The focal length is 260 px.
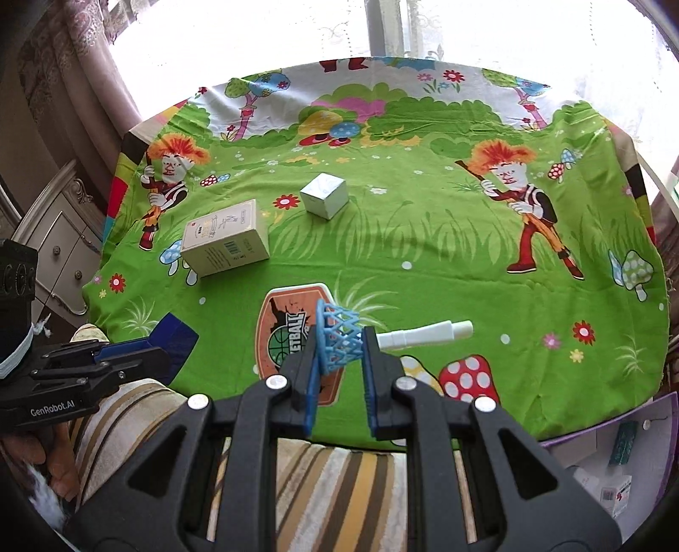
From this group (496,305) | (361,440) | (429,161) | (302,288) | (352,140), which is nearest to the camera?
(302,288)

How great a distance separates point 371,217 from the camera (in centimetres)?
31.0

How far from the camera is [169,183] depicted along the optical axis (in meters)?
0.397

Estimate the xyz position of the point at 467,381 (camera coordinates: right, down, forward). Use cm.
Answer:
(10.4, 9.8, 18.5)

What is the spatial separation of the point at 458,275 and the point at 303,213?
8.02 inches

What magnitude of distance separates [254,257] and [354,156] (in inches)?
9.55

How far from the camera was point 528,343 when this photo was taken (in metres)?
0.190

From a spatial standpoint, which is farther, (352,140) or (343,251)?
(352,140)

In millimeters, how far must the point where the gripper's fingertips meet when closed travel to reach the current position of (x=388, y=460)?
103

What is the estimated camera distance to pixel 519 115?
0.353 metres

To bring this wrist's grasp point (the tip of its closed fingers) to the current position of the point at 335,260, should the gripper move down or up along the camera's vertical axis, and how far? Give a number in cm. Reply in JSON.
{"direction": "up", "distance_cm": 4.1}

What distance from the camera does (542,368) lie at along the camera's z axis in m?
0.171

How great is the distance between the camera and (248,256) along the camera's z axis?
28.1 cm

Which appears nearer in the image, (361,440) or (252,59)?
(361,440)

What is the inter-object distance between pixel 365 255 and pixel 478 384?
0.560 ft

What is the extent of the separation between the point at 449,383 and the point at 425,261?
4.97 inches

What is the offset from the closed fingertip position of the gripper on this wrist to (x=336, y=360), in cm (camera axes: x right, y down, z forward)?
(-0.4, 0.6, -1.9)

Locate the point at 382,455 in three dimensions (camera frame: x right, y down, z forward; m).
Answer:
(0.028, 0.138, 0.149)

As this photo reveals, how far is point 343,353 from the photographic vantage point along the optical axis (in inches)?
4.41

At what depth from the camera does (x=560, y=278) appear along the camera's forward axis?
8.70 inches

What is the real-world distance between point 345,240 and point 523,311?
0.679 feet

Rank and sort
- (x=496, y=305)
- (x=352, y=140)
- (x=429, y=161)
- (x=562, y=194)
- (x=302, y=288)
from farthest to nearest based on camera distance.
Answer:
(x=352, y=140), (x=429, y=161), (x=562, y=194), (x=496, y=305), (x=302, y=288)

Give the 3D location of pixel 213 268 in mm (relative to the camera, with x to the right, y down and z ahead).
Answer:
(-153, 5, 281)

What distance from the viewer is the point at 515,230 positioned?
0.270 meters

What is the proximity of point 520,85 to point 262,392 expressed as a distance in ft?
2.138

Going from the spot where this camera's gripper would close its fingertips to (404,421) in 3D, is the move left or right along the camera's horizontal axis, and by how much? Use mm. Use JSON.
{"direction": "right", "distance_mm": 17}

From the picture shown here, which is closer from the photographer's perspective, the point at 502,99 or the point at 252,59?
the point at 502,99
